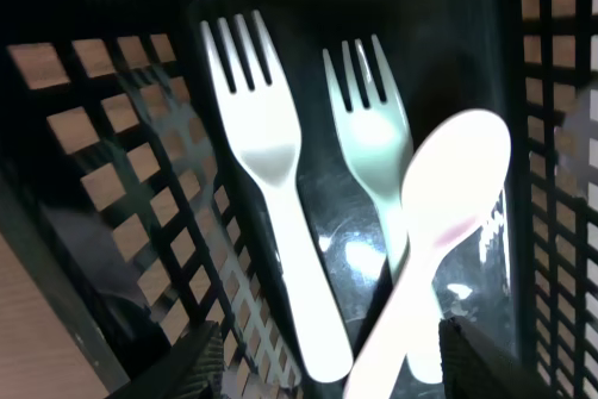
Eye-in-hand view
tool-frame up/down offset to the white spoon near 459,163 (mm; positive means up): 25
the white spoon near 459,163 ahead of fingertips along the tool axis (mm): 53
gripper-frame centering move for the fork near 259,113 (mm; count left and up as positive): 30, 39
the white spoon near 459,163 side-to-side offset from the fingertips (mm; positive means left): -39
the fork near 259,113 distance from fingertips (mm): 81
